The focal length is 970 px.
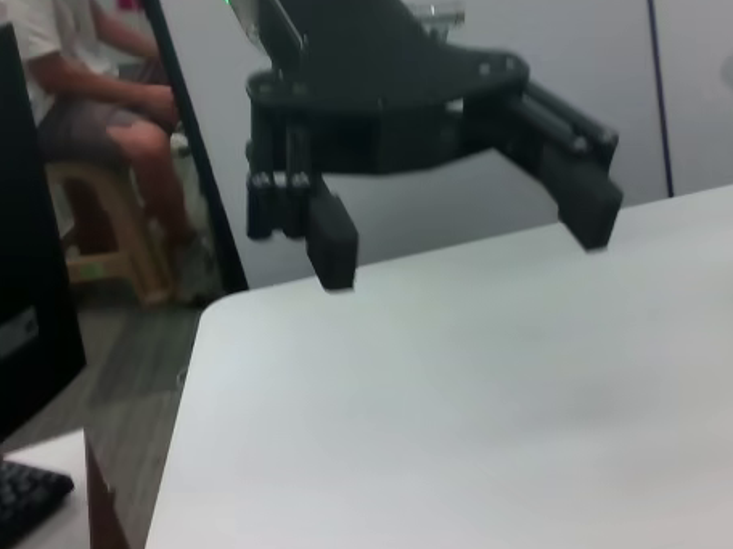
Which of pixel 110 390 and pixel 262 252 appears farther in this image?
pixel 110 390

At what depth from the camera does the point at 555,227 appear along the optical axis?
29.42 inches

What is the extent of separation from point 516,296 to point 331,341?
0.130m

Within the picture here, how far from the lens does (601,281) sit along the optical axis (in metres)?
0.657

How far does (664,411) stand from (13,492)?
0.632 meters

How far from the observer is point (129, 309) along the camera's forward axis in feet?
8.241

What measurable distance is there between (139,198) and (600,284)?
6.416ft

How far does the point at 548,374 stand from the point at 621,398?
0.162 ft

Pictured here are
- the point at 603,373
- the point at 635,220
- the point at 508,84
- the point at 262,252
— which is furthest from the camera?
the point at 262,252

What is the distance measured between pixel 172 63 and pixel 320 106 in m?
0.471

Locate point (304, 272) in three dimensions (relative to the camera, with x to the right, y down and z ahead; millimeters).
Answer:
(-55, -2, 868)

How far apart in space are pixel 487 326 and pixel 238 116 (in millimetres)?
303

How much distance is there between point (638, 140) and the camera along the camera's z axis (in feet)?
2.725

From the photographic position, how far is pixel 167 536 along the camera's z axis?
52.4 cm

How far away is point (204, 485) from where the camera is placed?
55.8 cm

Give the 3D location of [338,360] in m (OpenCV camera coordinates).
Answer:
(-0.019, 0.057, 0.645)

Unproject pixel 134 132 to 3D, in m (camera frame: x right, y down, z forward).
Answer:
(-0.537, -0.329, 2.236)

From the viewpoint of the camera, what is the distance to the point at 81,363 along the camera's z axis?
3.134 ft

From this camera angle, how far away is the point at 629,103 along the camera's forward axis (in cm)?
81.6

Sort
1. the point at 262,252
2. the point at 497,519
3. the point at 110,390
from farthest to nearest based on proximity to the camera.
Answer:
the point at 110,390, the point at 262,252, the point at 497,519

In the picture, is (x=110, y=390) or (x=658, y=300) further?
(x=110, y=390)

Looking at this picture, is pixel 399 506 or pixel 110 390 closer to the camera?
pixel 399 506

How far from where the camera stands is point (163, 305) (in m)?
2.482
